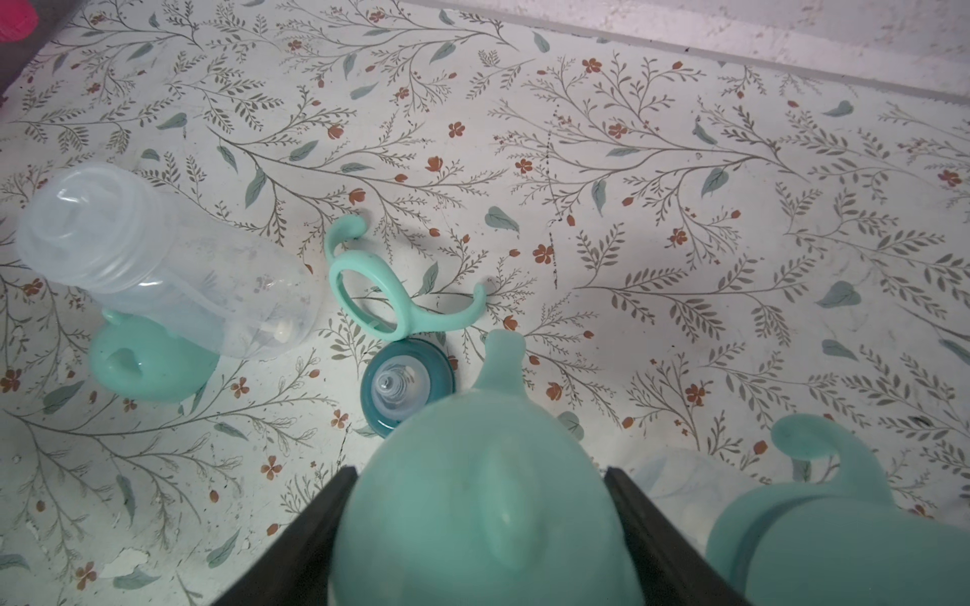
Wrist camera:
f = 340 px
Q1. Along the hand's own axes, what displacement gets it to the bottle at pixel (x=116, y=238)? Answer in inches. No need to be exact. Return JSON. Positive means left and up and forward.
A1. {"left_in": 6, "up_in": 2, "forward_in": 3}

